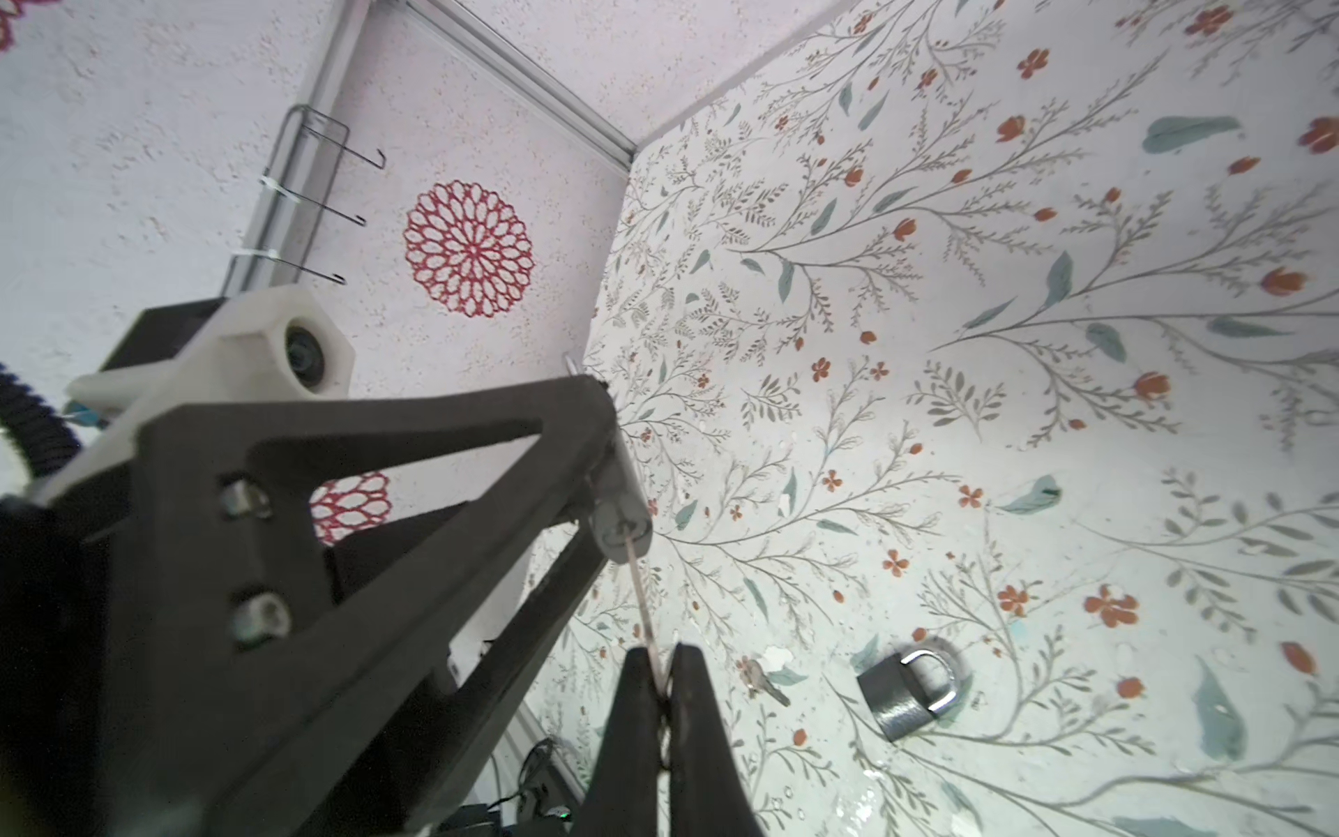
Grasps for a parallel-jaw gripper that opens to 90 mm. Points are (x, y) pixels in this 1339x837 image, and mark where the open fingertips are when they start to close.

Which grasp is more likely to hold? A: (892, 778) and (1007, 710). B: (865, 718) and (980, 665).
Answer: B

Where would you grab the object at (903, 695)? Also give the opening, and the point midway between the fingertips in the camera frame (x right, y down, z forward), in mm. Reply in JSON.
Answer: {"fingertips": [[870, 612], [952, 782]], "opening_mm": 77, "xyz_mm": [130, 142, 251]}

